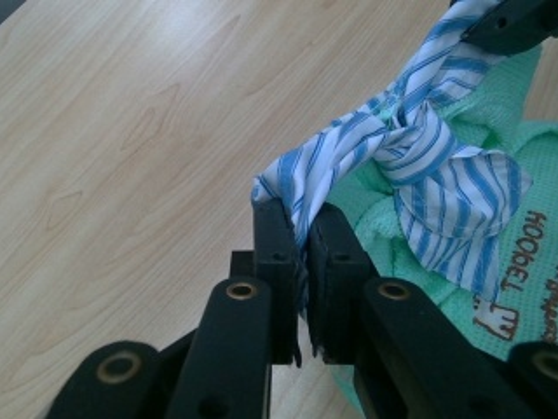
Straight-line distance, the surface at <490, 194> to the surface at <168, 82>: 21.9 cm.
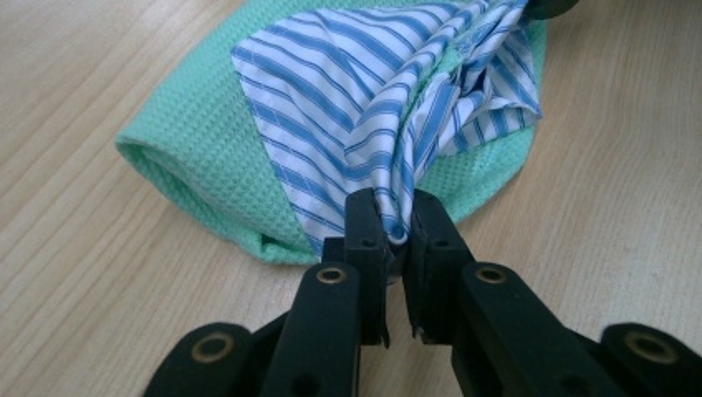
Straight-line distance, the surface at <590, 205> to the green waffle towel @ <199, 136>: 13.7 cm.
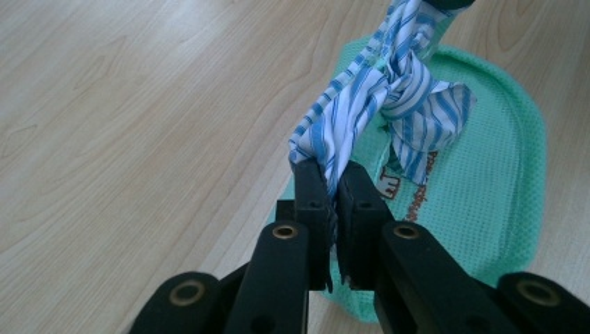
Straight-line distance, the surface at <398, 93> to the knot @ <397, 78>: 0.5 cm.
